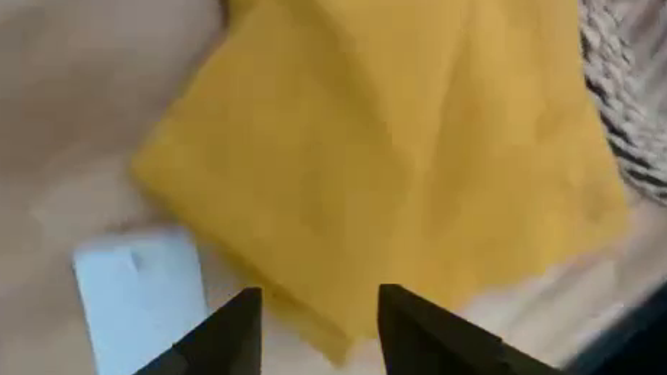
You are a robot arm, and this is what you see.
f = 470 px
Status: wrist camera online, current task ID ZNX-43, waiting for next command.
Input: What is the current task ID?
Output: ZNX-43
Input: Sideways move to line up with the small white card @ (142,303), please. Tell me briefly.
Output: Roughly 5.3cm to the left.
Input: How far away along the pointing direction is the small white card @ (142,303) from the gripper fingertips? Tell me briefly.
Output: 3.1cm in the pointing direction.
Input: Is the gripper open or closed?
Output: The gripper is open, with a gap between its two fingers.
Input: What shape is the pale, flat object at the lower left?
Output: It looks rectangular.
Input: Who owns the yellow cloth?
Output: Can't tell from the photo.
